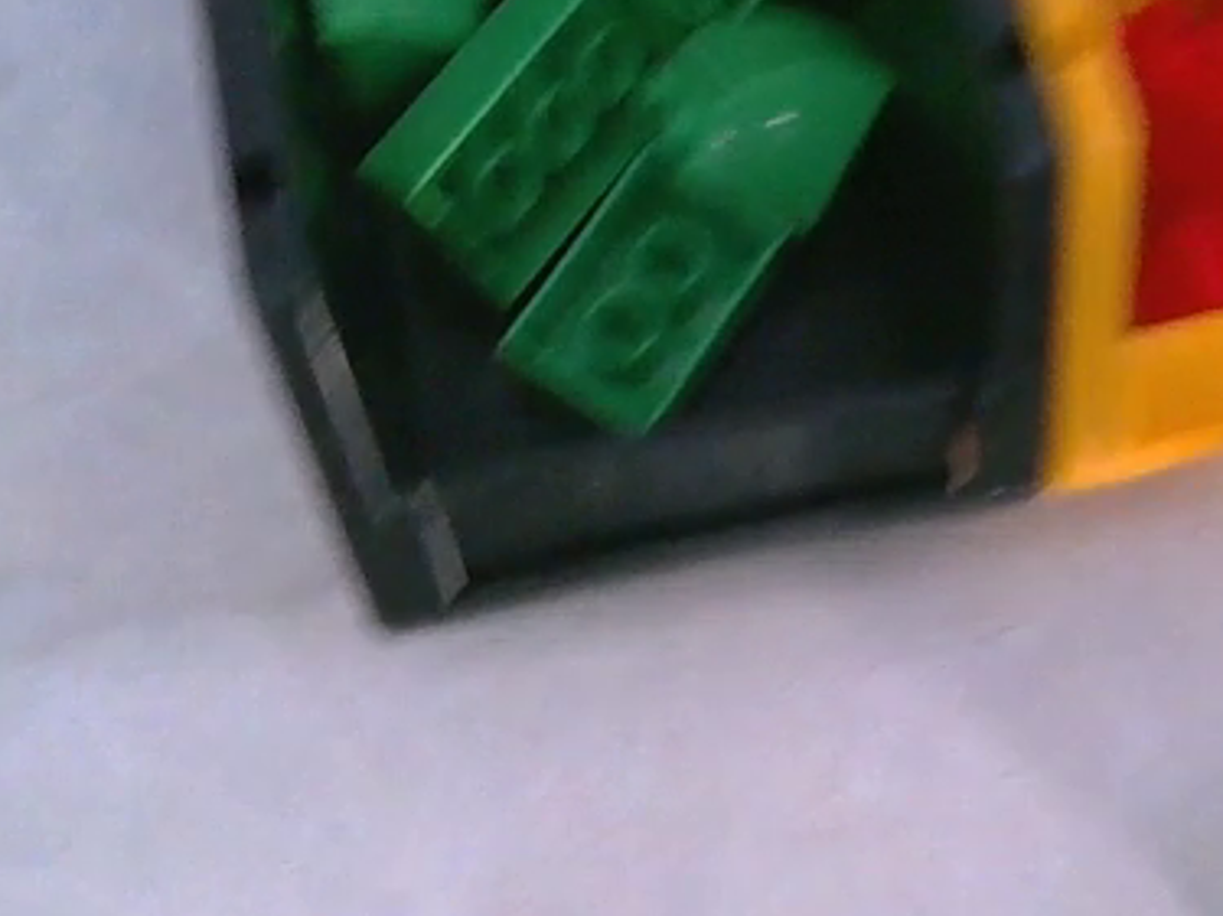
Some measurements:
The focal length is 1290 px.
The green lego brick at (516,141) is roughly 35 mm across.
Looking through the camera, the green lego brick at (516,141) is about 237 mm away.
